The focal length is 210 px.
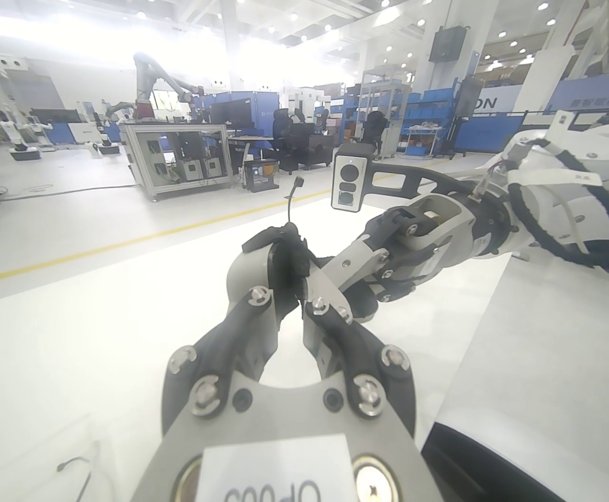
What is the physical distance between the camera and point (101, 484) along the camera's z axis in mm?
189

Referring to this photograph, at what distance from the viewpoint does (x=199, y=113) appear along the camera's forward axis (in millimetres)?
3197

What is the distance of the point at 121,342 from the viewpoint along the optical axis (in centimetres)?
31.2

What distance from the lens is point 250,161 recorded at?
10.259 ft

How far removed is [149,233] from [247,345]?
248.3 centimetres

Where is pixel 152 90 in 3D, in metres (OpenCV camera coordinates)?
(-1.869, -2.124, 2.820)

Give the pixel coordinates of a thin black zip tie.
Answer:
(298, 182)

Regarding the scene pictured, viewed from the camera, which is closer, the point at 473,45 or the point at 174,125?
the point at 174,125

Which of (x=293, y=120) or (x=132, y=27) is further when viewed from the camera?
(x=132, y=27)

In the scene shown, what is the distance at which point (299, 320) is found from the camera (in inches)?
13.39

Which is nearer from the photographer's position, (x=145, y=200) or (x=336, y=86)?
(x=145, y=200)

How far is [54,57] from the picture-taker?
4527mm

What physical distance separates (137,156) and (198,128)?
33.61 inches

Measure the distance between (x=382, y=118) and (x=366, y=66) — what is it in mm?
3304

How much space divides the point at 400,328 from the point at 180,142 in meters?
3.63

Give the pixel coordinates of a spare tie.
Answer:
(62, 467)

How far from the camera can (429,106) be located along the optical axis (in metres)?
5.11

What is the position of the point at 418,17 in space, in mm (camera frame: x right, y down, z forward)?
(2996, -5541, 5049)

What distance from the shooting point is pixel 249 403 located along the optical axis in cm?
6.0
